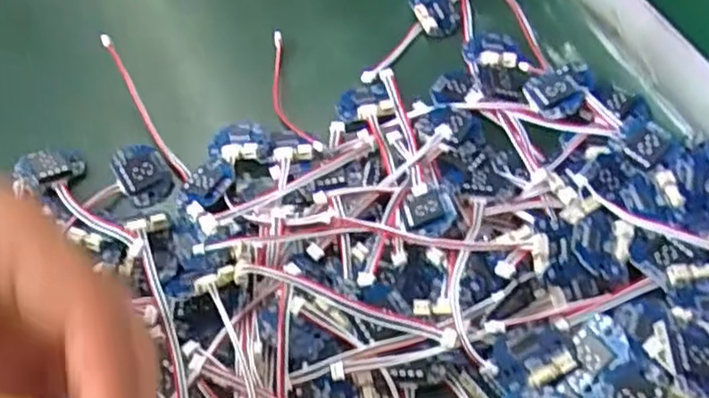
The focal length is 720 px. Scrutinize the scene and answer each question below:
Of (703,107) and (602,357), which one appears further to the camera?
(703,107)

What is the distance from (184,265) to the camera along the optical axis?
0.30 metres

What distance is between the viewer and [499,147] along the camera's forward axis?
33.5 centimetres

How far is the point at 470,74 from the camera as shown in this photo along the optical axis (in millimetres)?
364

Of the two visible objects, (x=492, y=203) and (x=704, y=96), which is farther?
(x=704, y=96)

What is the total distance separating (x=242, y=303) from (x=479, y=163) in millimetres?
125

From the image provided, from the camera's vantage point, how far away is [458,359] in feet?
0.88

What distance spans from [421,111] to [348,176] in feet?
0.17

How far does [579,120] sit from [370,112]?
0.325 feet

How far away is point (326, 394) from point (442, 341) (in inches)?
1.85

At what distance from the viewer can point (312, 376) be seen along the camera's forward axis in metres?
0.27

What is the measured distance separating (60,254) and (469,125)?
0.21 meters

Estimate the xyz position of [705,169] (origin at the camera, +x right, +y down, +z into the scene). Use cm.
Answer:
(15.0, -1.2, 30.6)

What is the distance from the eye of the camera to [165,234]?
0.32 metres

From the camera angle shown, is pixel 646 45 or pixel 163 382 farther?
pixel 646 45

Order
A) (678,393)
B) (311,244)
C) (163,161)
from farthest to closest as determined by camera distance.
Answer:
(163,161) → (311,244) → (678,393)

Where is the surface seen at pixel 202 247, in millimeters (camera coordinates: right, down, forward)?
(-63, 20, 295)

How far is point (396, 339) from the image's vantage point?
0.882 ft

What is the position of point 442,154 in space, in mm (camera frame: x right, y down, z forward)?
(40, -20, 328)

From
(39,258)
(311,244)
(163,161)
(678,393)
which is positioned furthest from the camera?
(163,161)

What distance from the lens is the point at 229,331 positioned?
0.28 meters

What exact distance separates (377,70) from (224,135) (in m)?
0.09

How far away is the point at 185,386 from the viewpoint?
27.0 cm
